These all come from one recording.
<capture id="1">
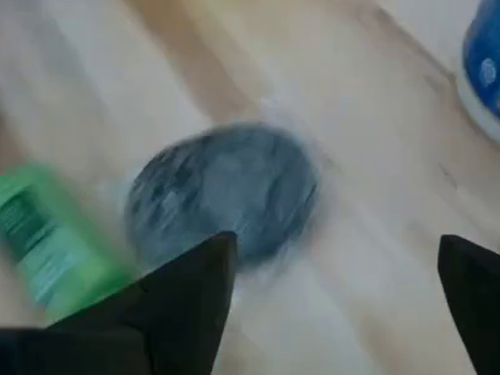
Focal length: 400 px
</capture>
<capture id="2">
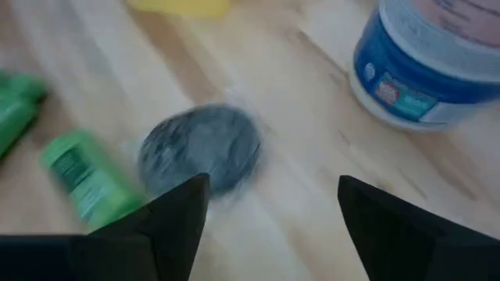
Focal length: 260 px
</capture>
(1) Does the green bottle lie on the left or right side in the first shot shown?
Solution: left
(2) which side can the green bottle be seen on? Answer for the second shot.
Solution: left
